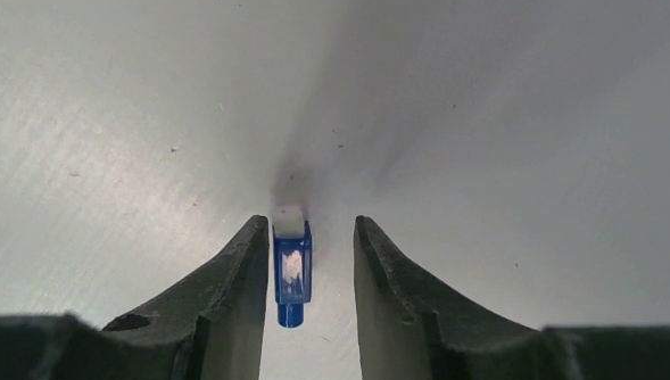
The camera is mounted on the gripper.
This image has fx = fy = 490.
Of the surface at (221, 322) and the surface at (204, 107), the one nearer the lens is the surface at (221, 322).
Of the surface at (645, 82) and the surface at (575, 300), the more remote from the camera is the surface at (575, 300).
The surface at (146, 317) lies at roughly 7.5 cm from the camera.
